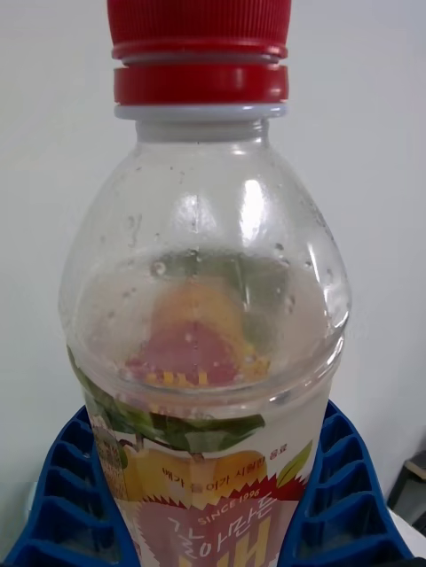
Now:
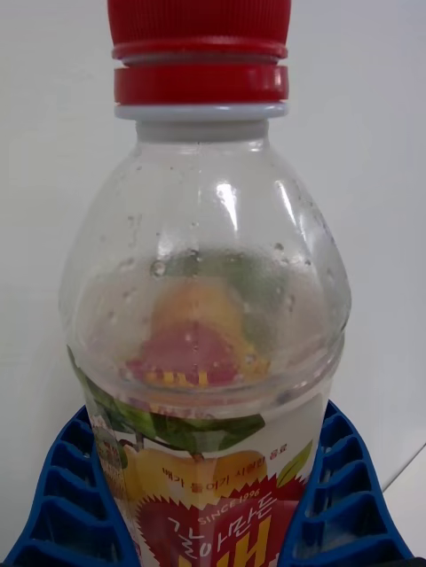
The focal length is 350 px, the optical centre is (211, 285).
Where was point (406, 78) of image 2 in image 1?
[378, 241]
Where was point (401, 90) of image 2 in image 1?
[374, 246]
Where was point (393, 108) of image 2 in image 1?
[368, 254]
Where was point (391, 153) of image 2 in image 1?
[361, 275]
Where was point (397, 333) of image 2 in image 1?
[337, 378]
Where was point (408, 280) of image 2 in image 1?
[352, 348]
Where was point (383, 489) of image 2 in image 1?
hidden
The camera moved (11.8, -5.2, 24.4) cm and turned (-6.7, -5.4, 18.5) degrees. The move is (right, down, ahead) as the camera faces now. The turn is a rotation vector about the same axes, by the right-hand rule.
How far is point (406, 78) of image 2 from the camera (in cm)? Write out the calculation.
Same point in image 1: (378, 241)
Lens distortion: small
Without the rotation = (378, 241) rotated by (6.7, 5.4, -18.5) degrees = (394, 135)
Shift in y = 135 - 78 = 57 px
Pixels from centre = 135 - 285 = -150 px
Depth = (focal length · move down - pixels from centre · move ahead) / shift = (350 · (-5.2) - (-150) · 24.4) / 57 = (-1820 - (-3660)) / 57 = 1840 / 57 = 32.3 cm
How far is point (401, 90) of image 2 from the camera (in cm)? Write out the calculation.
Same point in image 1: (374, 246)
Lens distortion: small
Without the rotation = (374, 246) rotated by (6.7, 5.4, -18.5) degrees = (391, 142)
Shift in y = 142 - 90 = 52 px
Pixels from centre = 142 - 285 = -143 px
Depth = (focal length · move down - pixels from centre · move ahead) / shift = (350 · (-5.2) - (-143) · 24.4) / 52 = (-1820 - (-3489.2)) / 52 = 1669.2 / 52 = 32.1 cm
